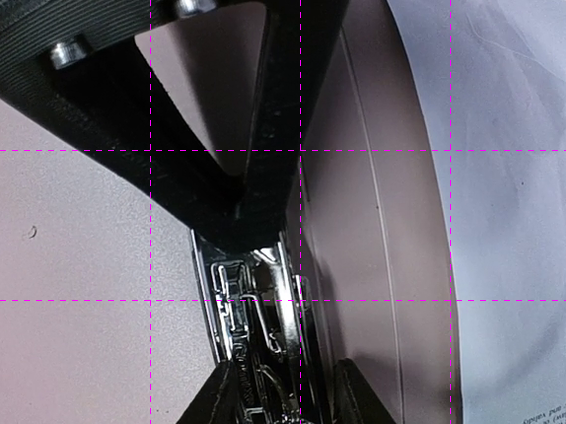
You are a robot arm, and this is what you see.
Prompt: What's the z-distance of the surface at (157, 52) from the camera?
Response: 9.8 centimeters

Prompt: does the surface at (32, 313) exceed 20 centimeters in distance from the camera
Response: No

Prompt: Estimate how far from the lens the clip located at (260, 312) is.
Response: 9.2 centimeters

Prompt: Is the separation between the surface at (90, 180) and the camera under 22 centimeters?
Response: Yes

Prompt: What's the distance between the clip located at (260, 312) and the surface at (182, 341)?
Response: 2.8 centimeters

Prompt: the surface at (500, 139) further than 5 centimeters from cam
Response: Yes

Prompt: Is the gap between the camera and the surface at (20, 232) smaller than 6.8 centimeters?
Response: No

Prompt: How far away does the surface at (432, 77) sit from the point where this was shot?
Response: 8.9 centimeters

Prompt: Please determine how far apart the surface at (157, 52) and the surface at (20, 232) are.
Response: 8.6 centimeters

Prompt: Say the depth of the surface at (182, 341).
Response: 9.7 centimeters

